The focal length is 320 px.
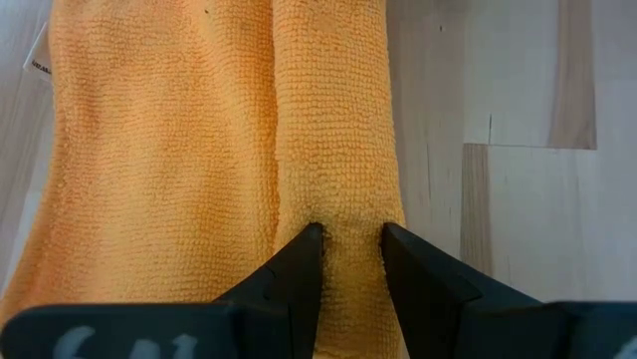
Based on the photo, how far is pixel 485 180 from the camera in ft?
0.38

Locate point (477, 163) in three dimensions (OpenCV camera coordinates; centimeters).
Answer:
(5.7, -0.7, 11.8)

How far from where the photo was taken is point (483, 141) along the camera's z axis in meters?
0.12

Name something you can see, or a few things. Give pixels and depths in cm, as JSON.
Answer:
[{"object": "orange towel", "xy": [199, 149], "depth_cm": 12.9}]

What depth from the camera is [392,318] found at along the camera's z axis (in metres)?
0.10

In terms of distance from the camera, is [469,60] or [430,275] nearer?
[430,275]

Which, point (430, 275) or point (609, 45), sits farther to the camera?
point (609, 45)

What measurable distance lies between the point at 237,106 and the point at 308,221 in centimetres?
5.5

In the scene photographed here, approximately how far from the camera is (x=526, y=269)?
0.366ft

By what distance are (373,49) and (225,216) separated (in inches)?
3.26

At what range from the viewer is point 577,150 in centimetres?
11.4

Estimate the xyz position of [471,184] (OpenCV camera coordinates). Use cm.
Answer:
(5.5, 0.1, 11.7)

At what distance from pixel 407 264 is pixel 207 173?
3.29 inches

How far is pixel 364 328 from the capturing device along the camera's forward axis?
0.336 ft

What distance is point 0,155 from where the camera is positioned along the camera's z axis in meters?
0.15

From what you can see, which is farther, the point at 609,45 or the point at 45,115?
the point at 45,115

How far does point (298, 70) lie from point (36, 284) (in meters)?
0.14

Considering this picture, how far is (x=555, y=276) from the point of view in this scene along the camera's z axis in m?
0.11
